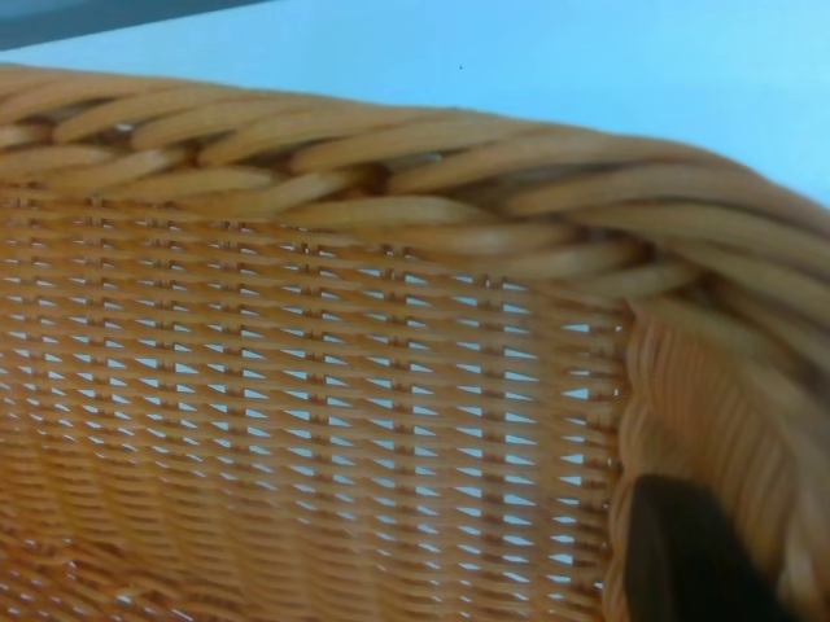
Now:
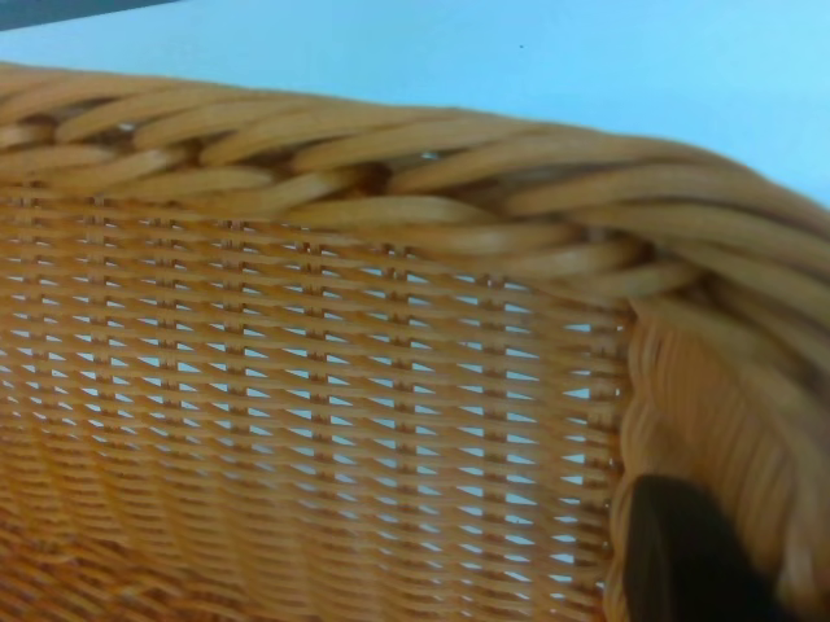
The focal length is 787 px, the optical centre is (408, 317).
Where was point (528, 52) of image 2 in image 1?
[466, 74]
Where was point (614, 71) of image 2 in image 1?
[550, 91]
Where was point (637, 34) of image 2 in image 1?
[571, 54]
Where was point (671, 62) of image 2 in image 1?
[604, 81]
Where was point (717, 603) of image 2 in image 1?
on the gripper
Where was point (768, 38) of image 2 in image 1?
[697, 55]
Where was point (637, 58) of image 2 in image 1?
[572, 78]
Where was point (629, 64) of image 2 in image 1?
[564, 83]
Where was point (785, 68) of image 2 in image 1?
[714, 83]
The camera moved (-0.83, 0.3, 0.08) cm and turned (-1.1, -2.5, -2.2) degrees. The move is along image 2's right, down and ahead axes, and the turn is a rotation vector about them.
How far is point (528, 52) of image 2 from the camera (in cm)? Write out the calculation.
Match in image 1: (466, 74)
Lens distortion: small
Corrected for the turn = (466, 74) rotated by (1.1, 2.5, 2.2) degrees = (511, 59)
Parallax in x = 511 − 528 = -17 px
Pixels from centre = 511 − 408 = 103 px
Depth = (focal length × move right − pixels from centre × move ahead) ÷ parallax = (787 × (-0.83) − 103 × 0.08) ÷ (-17) = (-653.21 − 8.24) ÷ (-17) = -661.45 ÷ (-17) = 38.9 cm
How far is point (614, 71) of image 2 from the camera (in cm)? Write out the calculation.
Match in image 1: (550, 91)
Lens distortion: small
Corrected for the turn = (550, 91) rotated by (1.1, 2.5, 2.2) degrees = (596, 79)
Parallax in x = 596 − 614 = -18 px
Pixels from centre = 596 − 408 = 188 px
Depth = (focal length × move right − pixels from centre × move ahead) ÷ parallax = (787 × (-0.83) − 188 × 0.08) ÷ (-18) = (-653.21 − 15.04) ÷ (-18) = -668.25 ÷ (-18) = 37.1 cm
